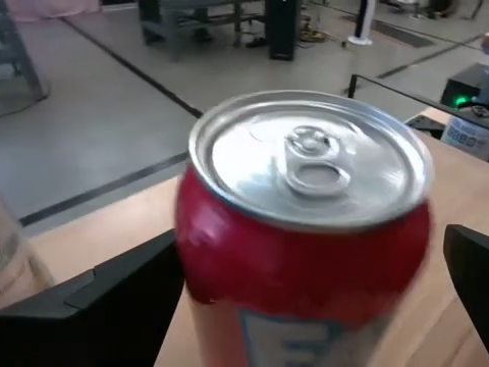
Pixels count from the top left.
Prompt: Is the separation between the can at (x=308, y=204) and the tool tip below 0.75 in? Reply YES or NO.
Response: NO.

